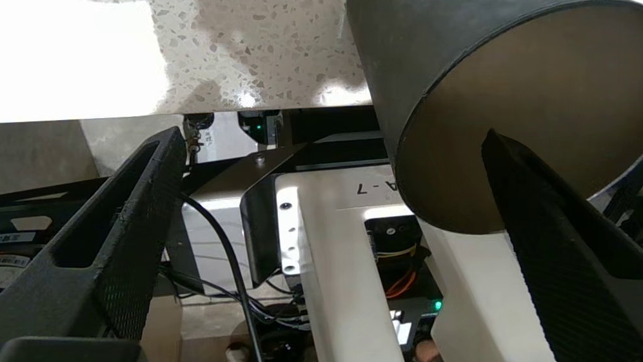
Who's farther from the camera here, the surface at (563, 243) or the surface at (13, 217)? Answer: the surface at (13, 217)
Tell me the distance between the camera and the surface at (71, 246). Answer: ~7.8 centimetres
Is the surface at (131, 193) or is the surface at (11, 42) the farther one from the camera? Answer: the surface at (11, 42)
